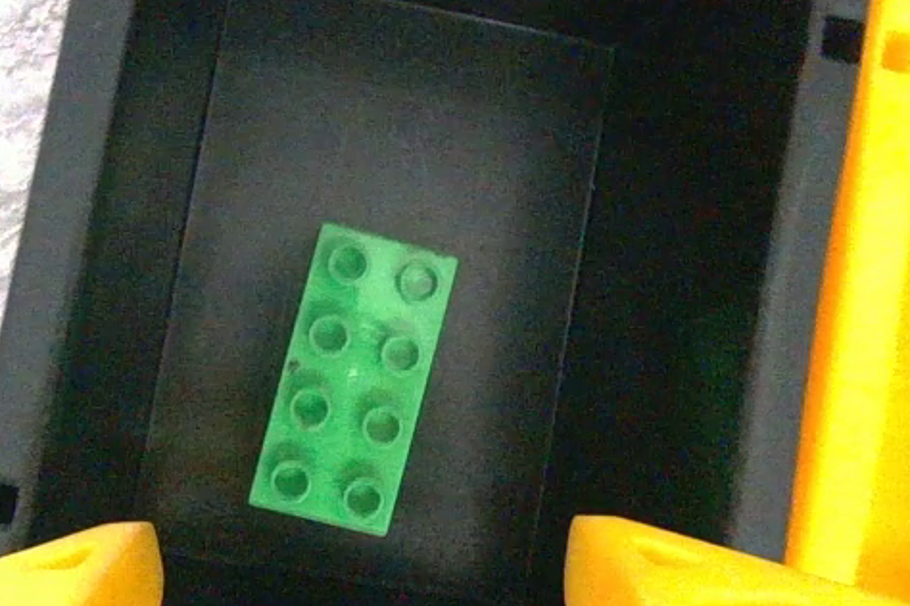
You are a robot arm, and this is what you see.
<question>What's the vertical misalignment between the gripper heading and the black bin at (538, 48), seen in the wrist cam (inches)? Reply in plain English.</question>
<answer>Moving 1.7 in up aligns it.</answer>
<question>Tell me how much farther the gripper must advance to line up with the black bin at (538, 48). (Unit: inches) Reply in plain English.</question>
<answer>I'd say 5.0 in.</answer>
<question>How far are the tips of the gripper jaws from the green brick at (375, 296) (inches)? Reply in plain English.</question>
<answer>Around 3.1 in, I'd say.</answer>
